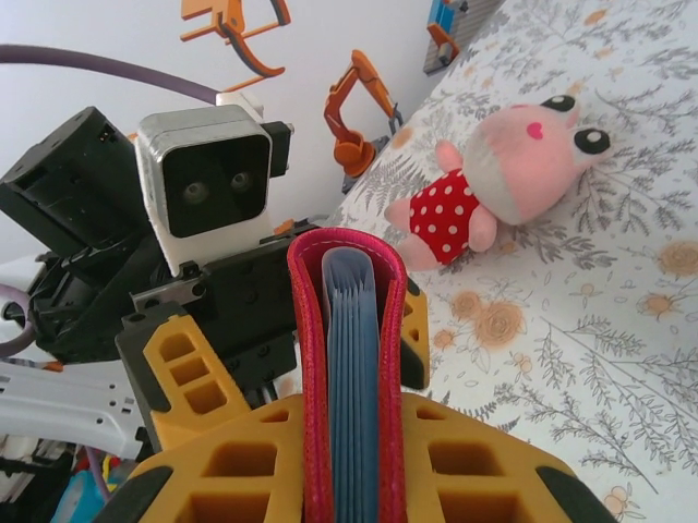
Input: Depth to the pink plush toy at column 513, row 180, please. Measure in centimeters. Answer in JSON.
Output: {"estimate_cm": 35.8}
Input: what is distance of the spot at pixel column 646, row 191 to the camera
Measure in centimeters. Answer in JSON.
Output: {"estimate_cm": 34.2}
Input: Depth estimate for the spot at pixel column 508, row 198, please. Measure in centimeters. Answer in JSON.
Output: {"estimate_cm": 36.5}
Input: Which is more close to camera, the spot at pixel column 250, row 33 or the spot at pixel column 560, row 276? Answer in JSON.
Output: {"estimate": "spot at pixel column 560, row 276"}
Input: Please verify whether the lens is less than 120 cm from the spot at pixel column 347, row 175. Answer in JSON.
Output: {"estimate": true}
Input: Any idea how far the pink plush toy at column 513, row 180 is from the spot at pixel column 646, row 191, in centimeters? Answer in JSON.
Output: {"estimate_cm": 10.4}
